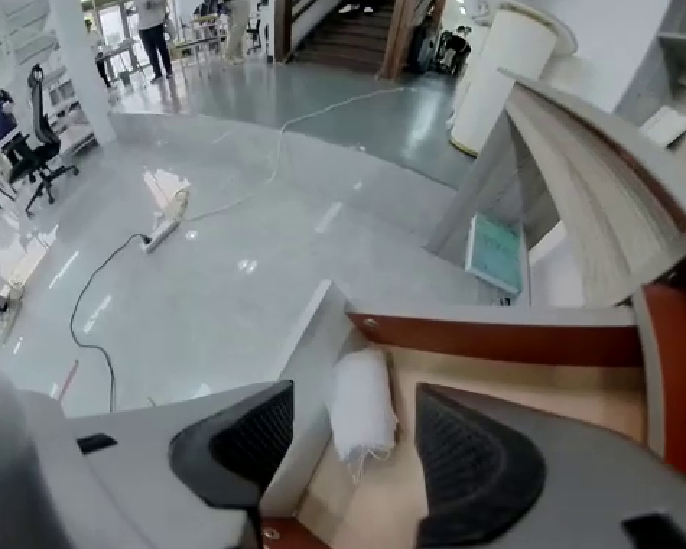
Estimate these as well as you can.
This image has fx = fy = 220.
How far is point (350, 289) from where the picture was taken? Round it.
0.81 meters
What's the z-distance of point (198, 218) from the camera? Round it.
0.92 meters
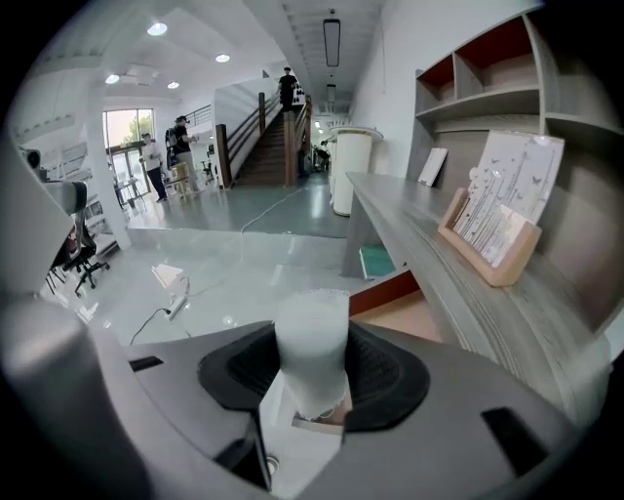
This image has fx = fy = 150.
How far is the green book located at (376, 259) from where the picture was taken? Round it.
0.76 meters
What's the z-distance of point (209, 294) from the camera? Round it.
0.90 meters
